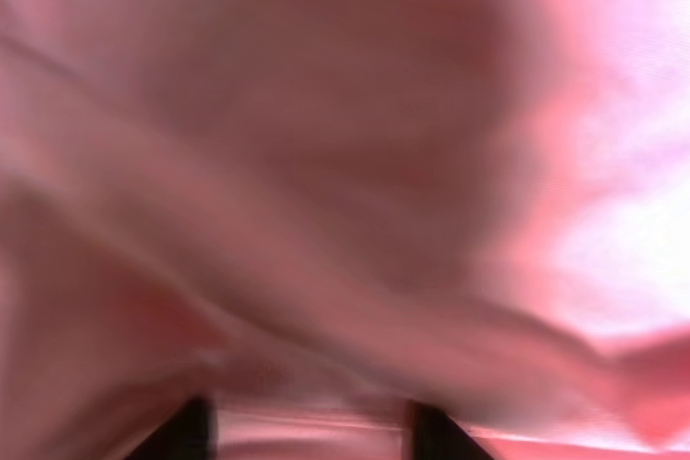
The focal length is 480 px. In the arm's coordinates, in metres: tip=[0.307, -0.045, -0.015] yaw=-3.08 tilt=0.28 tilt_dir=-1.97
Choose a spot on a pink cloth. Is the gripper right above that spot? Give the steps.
Pink cloth: at (318, 203)
Going straight down, the gripper lands at: (293, 416)
Offset right in the image ≈ 0.004 m
Offset up in the image ≈ 0.043 m
Image right, in the arm's axes = (cos(yaw), sin(yaw)) = (cos(-3.08), sin(-3.08)) = (-0.998, -0.062)
Image up, in the arm's axes = (-sin(yaw), cos(yaw)) = (0.062, -0.998)
Move = offset right · image right + offset up · image up = 0.004 · (-0.998, -0.062) + 0.043 · (0.062, -0.998) = (-0.001, -0.043) m
Target = tip + move = (0.307, -0.045) + (-0.001, -0.043) = (0.306, -0.088) m
Length of the move = √((-0.001)² + (-0.043)²) = 0.043 m
Lined up (within 0.02 m)? 0.043 ≥ 0.02, so no
